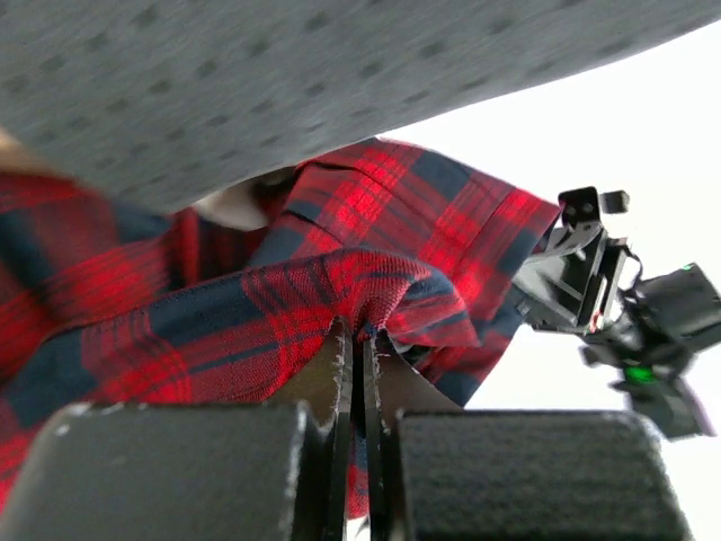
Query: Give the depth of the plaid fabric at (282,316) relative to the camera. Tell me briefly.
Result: I'd say 16.3 cm.
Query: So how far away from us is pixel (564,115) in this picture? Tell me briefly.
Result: The depth is 72.2 cm.
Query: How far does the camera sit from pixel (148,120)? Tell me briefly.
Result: About 16.6 cm.
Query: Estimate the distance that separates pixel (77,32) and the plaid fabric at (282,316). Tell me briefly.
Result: 11.0 cm
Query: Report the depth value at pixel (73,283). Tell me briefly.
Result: Its depth is about 27.0 cm.
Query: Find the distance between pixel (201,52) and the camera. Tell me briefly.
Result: Somewhere near 13.7 cm.
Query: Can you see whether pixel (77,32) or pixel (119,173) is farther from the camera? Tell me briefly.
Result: Pixel (119,173) is further.
